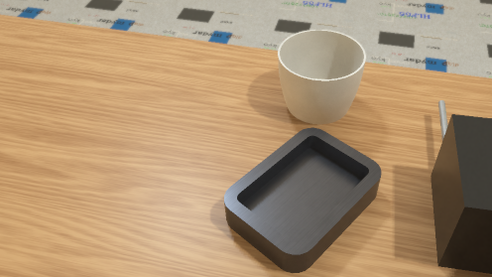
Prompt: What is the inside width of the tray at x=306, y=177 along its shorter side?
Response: 0.053 metres

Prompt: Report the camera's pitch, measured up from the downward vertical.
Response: 45°

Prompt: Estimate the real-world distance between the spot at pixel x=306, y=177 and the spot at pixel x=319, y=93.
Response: 0.065 metres

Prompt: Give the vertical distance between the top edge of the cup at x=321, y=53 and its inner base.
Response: 0.045 metres

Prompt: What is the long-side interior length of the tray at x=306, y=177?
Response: 0.080 metres

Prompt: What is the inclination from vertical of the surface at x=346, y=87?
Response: 4°

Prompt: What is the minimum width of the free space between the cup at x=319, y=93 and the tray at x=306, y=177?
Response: 0.021 metres

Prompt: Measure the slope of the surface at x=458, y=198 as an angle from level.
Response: 89°

